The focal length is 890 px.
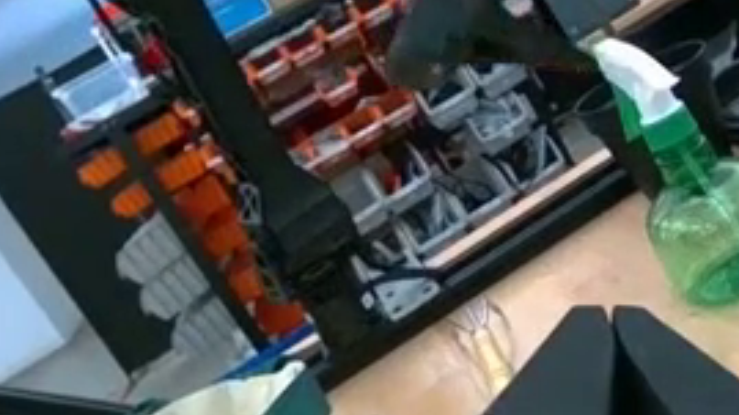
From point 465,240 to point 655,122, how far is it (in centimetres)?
41.7

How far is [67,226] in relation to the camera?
4907 mm

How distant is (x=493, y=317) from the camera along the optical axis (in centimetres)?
70.6

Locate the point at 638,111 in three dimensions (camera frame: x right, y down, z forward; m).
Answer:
(0.166, -0.059, 0.528)

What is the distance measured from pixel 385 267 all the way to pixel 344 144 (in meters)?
1.731

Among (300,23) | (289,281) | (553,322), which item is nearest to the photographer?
(553,322)

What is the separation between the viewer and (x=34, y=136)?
4.823m

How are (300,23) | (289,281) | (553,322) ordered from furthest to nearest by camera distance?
1. (300,23)
2. (289,281)
3. (553,322)

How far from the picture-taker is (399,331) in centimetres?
77.6

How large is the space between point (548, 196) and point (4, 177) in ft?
14.687

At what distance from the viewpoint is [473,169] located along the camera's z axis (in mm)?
2554

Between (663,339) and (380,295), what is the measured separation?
0.724m

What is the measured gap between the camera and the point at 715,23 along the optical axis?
2612 mm

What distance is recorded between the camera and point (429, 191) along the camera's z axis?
99.43 inches

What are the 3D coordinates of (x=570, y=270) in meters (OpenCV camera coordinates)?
(0.162, 0.051, 0.702)

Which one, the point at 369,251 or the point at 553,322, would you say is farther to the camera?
the point at 369,251

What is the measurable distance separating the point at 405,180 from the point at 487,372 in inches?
76.81

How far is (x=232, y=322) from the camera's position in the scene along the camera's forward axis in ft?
10.653

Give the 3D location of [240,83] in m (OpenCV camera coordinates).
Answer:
(-0.097, -0.096, 0.714)

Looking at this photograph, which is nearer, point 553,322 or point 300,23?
point 553,322

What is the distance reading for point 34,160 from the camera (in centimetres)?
484.6

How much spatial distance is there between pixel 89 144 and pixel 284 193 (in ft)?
8.409
